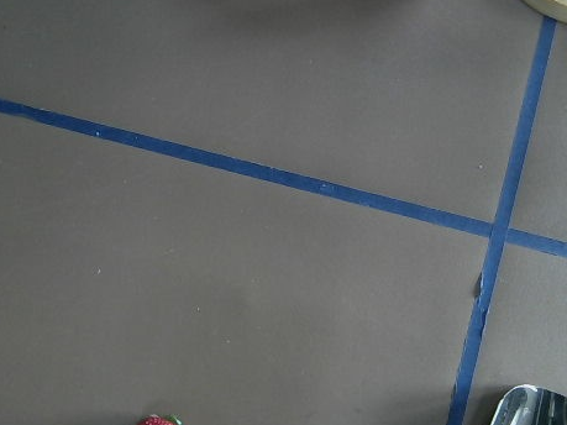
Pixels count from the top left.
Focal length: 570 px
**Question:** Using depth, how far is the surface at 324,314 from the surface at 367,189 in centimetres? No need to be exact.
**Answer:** 9

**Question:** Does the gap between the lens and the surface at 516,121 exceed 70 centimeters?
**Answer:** no

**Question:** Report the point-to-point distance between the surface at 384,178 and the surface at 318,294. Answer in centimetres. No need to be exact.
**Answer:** 9

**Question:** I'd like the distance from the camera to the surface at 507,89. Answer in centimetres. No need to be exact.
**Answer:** 39

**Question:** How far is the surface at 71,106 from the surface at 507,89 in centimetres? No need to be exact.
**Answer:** 31

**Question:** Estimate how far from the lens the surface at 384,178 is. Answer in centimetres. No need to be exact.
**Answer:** 39

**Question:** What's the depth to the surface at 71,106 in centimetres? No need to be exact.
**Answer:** 42

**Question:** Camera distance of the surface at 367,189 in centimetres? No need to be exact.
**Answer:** 39

